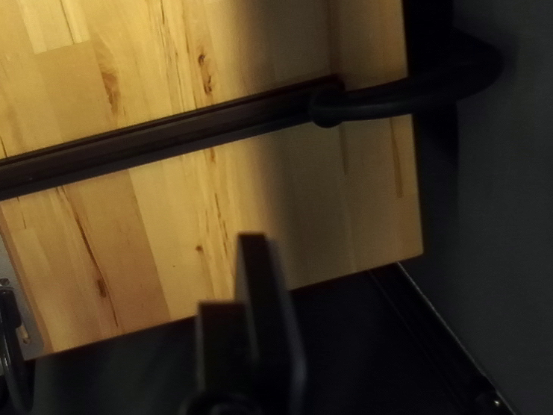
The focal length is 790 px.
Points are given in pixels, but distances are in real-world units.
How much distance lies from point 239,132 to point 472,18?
0.204 m

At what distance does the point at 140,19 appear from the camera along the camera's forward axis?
478mm

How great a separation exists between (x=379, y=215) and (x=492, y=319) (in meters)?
0.198

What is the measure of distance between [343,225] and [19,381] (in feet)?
0.838

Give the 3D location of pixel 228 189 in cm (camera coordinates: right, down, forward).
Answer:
(-3.3, -1.2, 53.7)

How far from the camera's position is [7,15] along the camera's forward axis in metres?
0.457

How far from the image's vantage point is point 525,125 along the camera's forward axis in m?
0.574

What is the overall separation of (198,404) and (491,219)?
585mm

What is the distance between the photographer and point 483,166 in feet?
2.126

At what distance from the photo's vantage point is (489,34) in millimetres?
590

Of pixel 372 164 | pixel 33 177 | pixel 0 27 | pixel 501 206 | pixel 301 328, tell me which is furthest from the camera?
pixel 301 328

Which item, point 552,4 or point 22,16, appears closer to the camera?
point 22,16

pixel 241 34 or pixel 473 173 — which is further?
pixel 473 173

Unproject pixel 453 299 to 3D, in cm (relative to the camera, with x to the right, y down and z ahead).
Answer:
(16.6, 8.9, 77.6)

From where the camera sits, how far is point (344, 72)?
1.707 feet

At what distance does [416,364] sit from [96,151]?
1.447 feet

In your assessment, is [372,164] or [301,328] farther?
[301,328]

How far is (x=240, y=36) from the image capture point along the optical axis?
0.496m

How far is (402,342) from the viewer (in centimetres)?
83.0

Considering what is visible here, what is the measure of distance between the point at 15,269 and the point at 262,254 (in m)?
0.428

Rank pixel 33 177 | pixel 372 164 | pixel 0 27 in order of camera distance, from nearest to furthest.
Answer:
1. pixel 0 27
2. pixel 33 177
3. pixel 372 164

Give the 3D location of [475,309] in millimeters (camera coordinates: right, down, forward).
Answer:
(176, 92, 731)

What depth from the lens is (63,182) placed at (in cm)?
50.0
